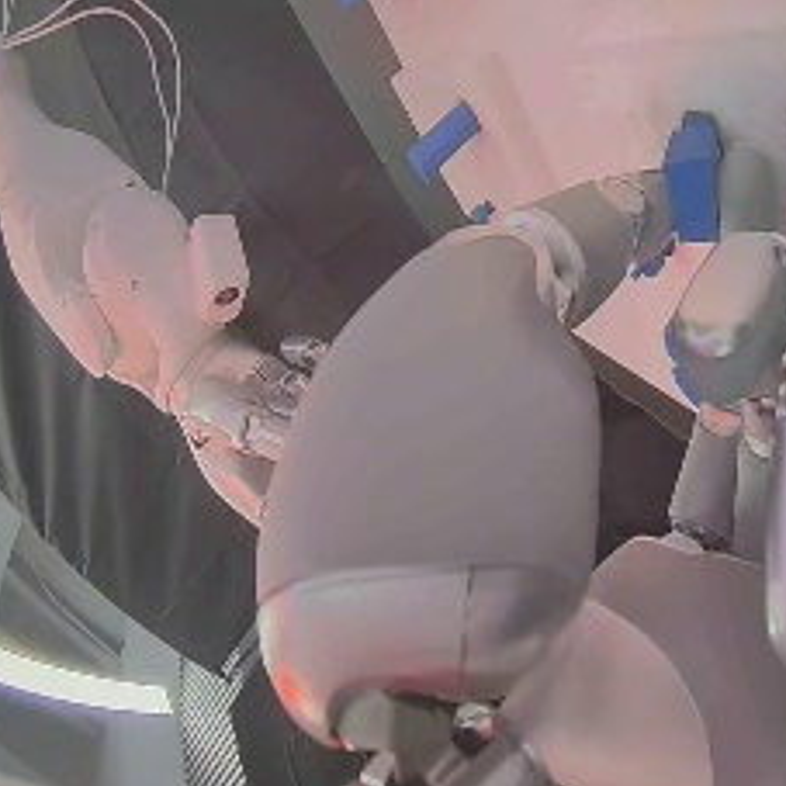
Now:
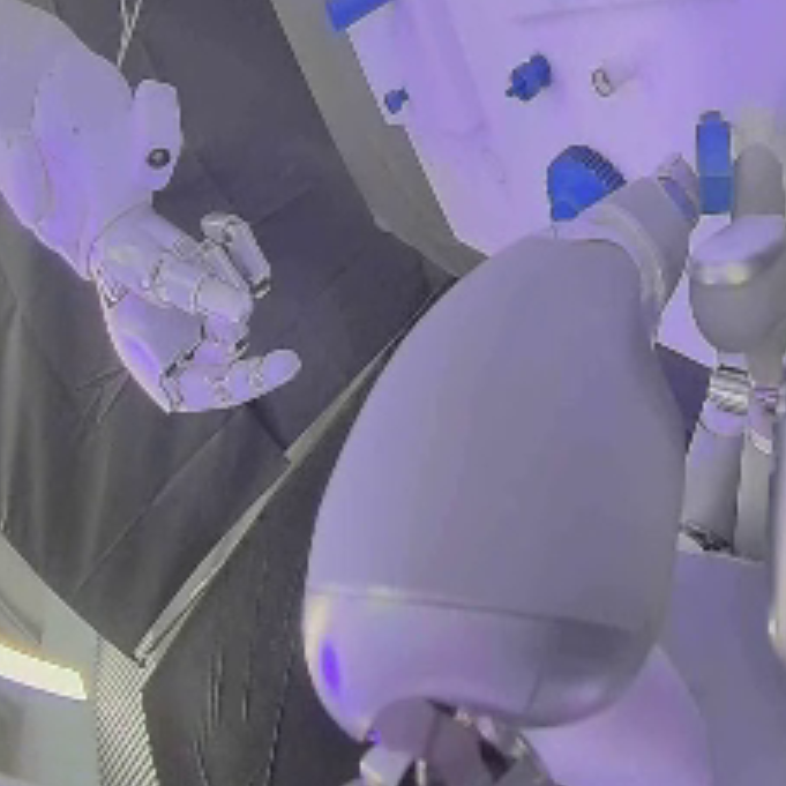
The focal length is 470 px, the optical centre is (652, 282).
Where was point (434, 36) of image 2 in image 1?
[531, 178]
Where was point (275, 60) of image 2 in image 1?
[327, 101]
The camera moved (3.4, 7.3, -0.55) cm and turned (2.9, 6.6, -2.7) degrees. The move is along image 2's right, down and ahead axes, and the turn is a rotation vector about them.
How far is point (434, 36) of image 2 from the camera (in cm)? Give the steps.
Same point in image 1: (531, 178)
Lens distortion: too large to triangulate
Depth ≈ 22.4 cm
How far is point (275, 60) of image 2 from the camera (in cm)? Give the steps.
Same point in image 1: (327, 101)
Lens distortion: too large to triangulate
Depth ≈ 74.1 cm
